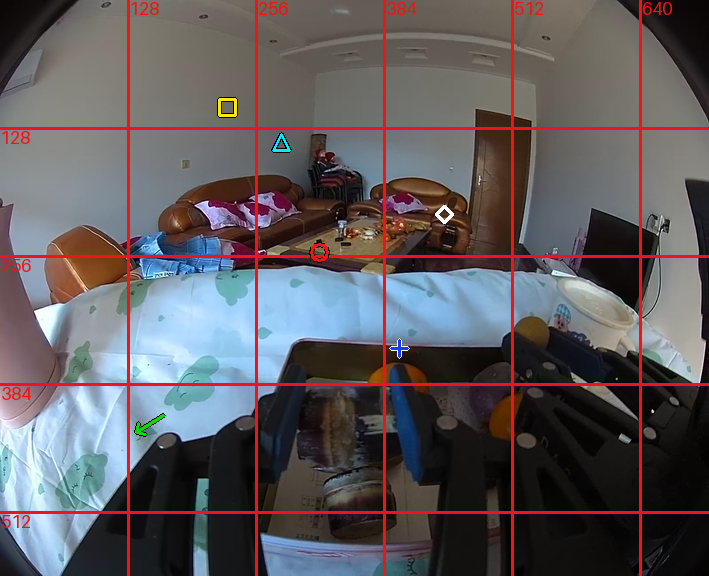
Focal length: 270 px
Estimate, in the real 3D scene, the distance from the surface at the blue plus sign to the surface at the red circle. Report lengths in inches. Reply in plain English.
Looks like 54.2 inches.

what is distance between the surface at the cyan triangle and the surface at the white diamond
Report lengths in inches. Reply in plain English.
About 97.8 inches apart.

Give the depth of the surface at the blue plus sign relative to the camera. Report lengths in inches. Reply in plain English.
Looks like 8.2 inches.

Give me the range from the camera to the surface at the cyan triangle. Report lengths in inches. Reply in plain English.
Around 131.9 inches.

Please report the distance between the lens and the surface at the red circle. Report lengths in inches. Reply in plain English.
I'd say 60.2 inches.

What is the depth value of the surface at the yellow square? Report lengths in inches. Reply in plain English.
I'd estimate 90.8 inches.

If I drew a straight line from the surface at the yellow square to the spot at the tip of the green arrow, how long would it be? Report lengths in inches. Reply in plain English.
It's about 135.1 inches.

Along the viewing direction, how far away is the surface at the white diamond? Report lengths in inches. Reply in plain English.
Somewhere near 121.0 inches.

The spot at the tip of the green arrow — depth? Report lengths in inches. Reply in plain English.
Around 6.0 inches.

